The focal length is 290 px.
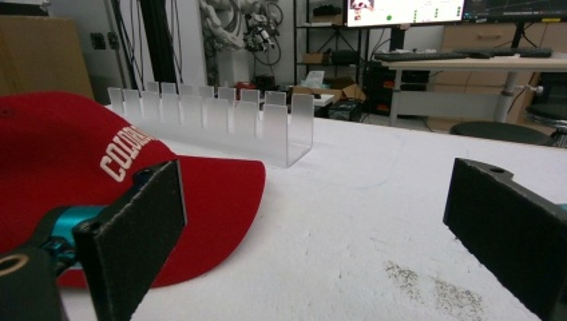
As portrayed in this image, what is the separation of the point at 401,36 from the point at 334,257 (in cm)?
179.3

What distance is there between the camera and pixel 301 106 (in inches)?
13.59

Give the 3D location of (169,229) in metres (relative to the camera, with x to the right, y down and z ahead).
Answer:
(-0.034, 0.021, 0.087)

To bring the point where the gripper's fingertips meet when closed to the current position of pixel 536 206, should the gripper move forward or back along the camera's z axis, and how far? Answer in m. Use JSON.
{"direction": "back", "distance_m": 0.047}

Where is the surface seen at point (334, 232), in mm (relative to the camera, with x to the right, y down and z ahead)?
(37, 52, 211)

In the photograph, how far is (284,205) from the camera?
9.62 inches

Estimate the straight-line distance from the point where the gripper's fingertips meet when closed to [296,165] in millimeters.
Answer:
202

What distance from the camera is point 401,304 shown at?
15.4 centimetres

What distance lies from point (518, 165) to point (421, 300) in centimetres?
23.6

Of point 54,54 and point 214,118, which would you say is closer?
point 214,118

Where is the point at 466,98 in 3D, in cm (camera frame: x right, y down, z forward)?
(99.8, -33.8, 157.9)

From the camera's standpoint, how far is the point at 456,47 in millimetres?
2114

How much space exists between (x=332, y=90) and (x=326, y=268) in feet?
8.241

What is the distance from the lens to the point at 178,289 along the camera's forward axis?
0.166 meters

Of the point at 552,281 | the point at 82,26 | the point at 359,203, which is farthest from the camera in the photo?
the point at 82,26

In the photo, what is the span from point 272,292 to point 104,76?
2.423 m

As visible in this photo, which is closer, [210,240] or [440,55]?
[210,240]

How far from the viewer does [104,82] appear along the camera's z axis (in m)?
2.119

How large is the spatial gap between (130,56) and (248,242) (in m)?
1.399

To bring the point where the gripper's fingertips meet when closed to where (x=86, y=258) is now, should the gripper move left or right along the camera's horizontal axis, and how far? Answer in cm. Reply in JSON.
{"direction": "left", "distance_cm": 4.7}

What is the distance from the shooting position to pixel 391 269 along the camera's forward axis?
0.176 metres

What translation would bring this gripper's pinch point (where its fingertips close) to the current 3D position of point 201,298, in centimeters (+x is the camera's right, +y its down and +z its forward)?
(-5.4, 7.0, 4.8)

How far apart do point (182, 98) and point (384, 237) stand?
27.2cm

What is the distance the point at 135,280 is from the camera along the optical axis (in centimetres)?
6.8

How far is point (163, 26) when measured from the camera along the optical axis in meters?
1.335

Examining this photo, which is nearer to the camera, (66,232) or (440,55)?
(66,232)

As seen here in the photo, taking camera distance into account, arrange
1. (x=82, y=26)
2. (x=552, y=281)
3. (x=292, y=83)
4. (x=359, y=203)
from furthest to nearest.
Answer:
(x=292, y=83)
(x=82, y=26)
(x=359, y=203)
(x=552, y=281)
